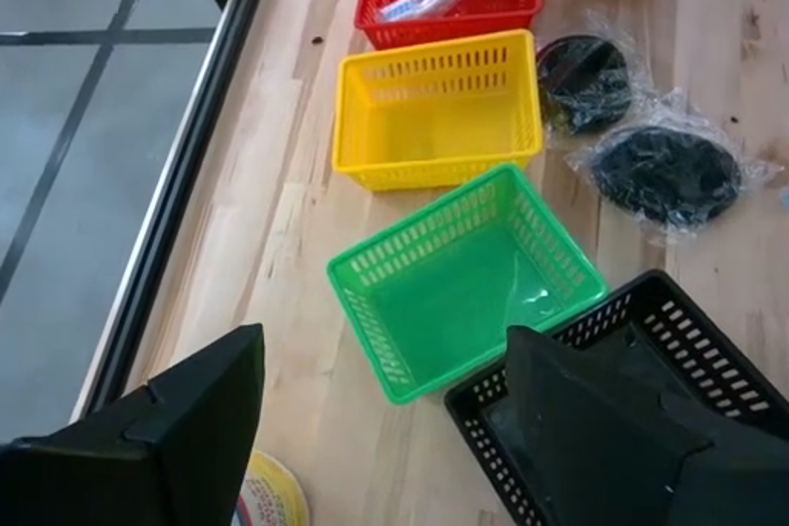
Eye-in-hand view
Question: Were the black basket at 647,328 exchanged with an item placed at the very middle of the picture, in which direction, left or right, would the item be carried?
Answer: Right.

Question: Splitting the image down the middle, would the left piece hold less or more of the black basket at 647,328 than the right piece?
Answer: Less.

